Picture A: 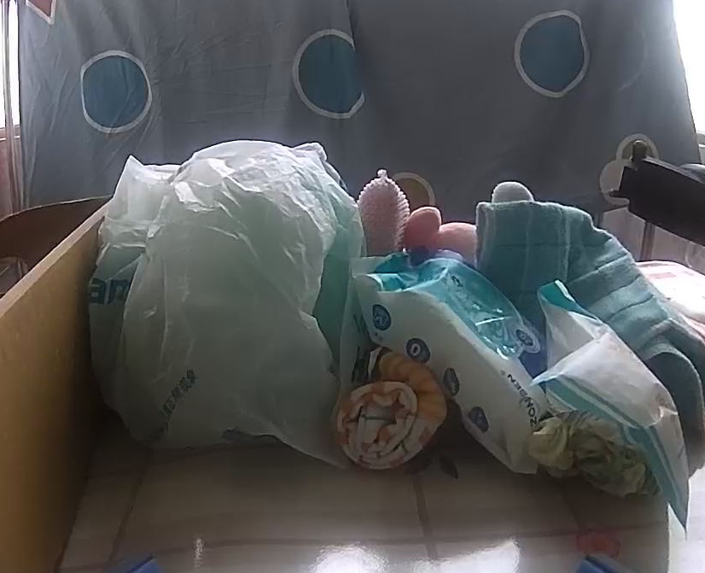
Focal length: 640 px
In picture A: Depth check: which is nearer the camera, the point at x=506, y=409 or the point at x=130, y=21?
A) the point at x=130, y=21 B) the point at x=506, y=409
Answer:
B
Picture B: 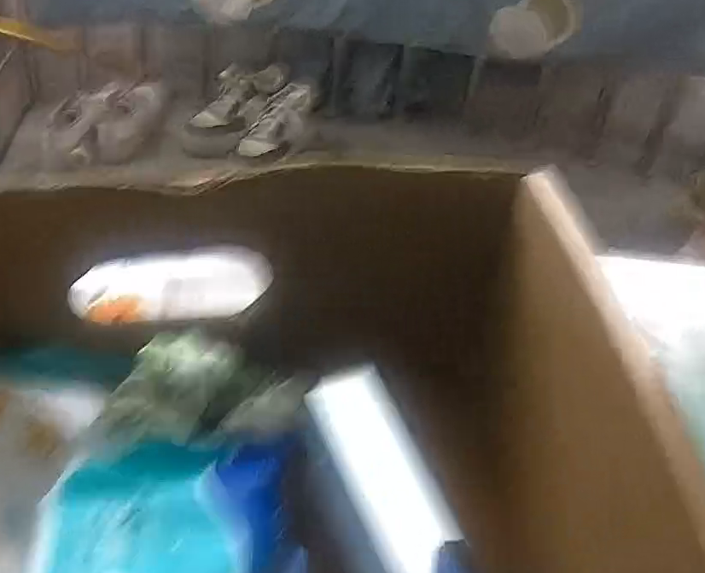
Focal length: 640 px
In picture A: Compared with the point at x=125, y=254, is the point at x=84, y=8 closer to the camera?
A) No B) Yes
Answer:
A
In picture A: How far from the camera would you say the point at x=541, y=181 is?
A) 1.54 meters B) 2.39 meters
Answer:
A
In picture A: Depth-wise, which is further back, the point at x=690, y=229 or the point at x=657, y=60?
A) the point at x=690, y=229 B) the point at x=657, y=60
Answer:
B
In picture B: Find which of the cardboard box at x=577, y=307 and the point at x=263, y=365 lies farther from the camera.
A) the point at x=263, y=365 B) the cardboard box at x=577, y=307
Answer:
A
